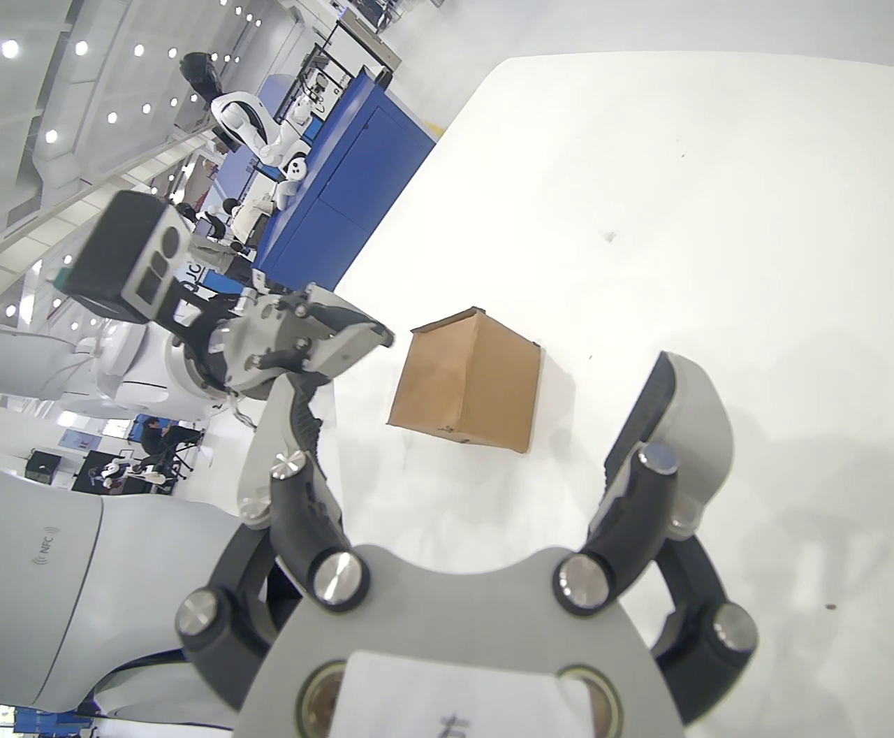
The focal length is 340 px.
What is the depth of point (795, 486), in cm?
14.5
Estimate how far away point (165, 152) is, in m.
4.405
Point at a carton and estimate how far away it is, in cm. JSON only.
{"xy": [464, 395], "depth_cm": 21.6}
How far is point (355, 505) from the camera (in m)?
0.375
